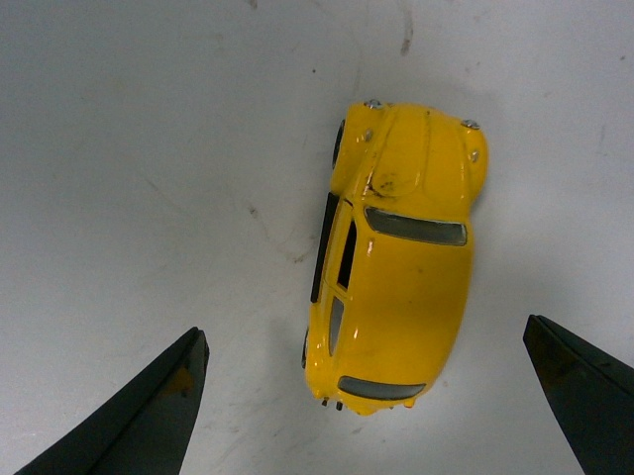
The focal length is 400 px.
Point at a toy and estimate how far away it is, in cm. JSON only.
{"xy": [401, 267], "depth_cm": 9.8}
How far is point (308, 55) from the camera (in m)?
0.126
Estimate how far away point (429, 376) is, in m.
0.106
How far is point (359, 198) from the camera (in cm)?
10.2
